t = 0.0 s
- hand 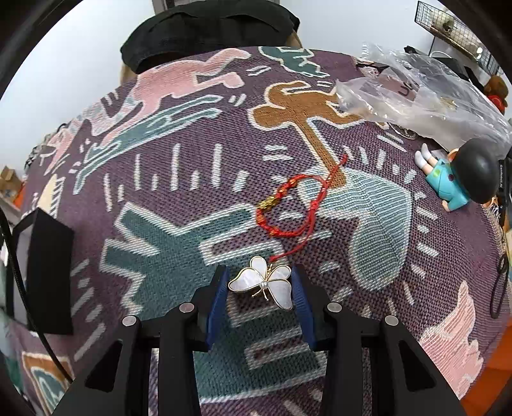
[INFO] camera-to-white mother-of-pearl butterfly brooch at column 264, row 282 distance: 0.12 m
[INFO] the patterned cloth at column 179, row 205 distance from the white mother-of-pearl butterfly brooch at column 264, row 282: 0.09 m
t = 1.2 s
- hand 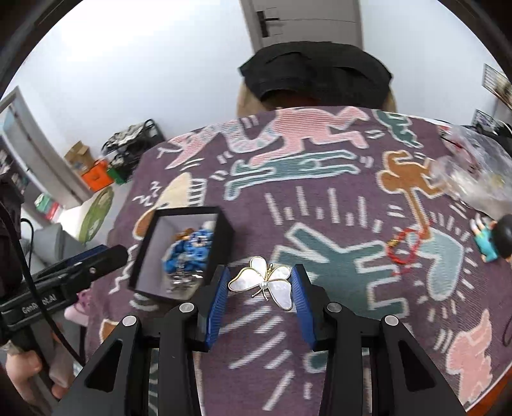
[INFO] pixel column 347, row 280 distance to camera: 0.20 m
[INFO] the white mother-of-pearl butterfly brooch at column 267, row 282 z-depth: 0.12 m
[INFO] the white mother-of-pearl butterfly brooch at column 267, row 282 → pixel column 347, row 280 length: 0.13 m
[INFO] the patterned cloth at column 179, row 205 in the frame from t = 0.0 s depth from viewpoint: 0.15 m
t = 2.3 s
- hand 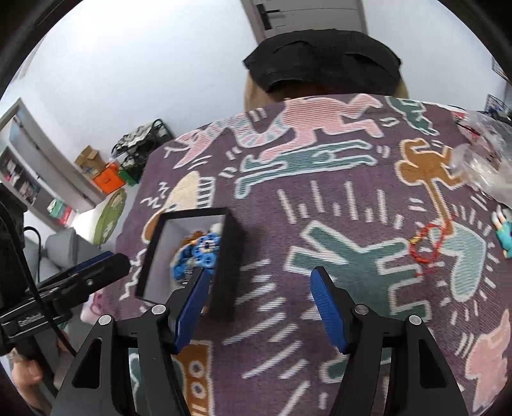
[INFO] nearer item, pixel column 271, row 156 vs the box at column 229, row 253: The box at column 229, row 253
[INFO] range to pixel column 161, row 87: 1.21 m
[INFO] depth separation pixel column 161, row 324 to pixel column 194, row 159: 0.32 m
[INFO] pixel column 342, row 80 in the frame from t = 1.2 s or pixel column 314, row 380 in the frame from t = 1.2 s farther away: Pixel column 342, row 80 in the frame from t = 1.2 s
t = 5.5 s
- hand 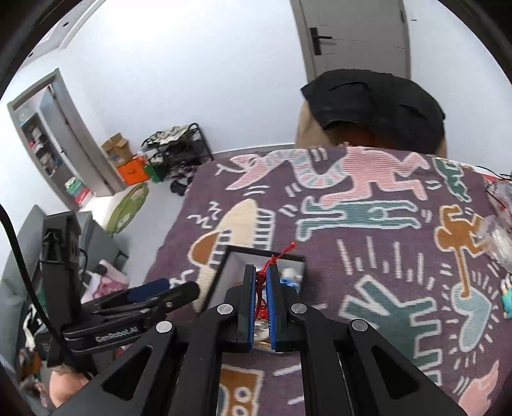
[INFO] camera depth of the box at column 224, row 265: 0.24 m
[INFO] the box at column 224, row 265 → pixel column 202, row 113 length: 1.68 m
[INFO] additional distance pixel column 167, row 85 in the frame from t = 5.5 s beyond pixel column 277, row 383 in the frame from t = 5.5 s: 1.12 m
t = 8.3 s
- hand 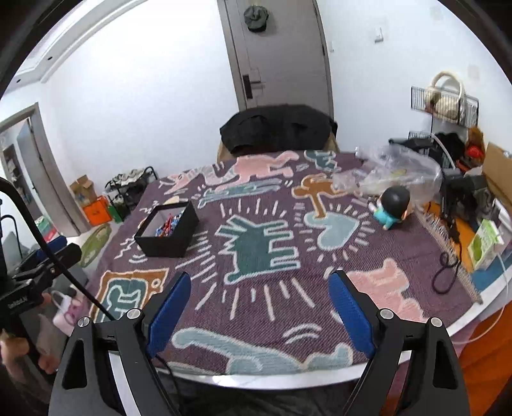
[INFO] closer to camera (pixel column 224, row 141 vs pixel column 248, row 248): Pixel column 248, row 248
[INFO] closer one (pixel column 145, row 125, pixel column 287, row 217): Pixel column 287, row 217
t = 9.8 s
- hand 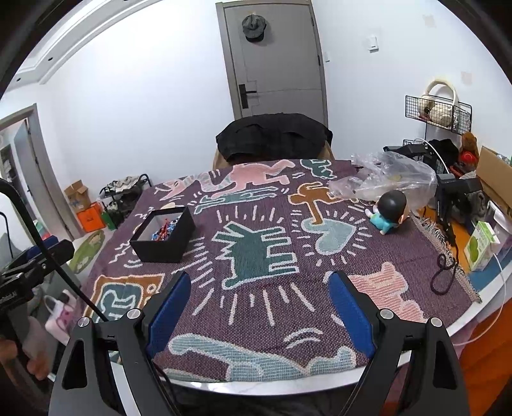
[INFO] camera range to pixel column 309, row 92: 1.50 m
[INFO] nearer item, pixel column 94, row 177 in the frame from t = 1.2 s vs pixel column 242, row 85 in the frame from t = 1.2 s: Pixel column 242, row 85 in the frame from t = 1.2 s
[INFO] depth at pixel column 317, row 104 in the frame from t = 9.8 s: 1.57 m
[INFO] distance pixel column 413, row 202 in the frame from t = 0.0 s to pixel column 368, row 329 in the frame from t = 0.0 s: 0.14 m
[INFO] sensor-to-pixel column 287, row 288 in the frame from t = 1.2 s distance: 0.11 m
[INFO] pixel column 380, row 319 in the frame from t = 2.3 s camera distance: 0.06 m
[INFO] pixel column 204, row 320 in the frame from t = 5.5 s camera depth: 0.07 m
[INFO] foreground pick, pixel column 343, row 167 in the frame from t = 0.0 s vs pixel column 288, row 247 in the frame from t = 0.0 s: Pixel column 288, row 247 in the frame from t = 0.0 s
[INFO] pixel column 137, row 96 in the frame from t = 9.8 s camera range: 1.33 m
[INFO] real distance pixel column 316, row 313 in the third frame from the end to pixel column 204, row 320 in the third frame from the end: 0.05 m
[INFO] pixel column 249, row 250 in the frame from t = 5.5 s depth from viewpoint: 0.24 m
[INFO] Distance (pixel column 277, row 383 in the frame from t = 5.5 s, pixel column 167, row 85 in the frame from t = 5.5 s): 1.95 m
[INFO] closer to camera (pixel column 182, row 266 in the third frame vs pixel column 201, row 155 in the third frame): Pixel column 182, row 266 in the third frame
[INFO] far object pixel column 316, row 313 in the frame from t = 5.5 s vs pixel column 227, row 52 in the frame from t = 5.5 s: Pixel column 227, row 52 in the frame from t = 5.5 s
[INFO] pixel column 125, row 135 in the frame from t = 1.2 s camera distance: 1.34 m
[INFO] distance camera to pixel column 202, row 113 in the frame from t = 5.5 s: 1.52 m
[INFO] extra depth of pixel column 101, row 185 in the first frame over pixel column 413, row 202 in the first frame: 0.02 m
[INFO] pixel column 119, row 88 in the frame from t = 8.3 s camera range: 1.23 m
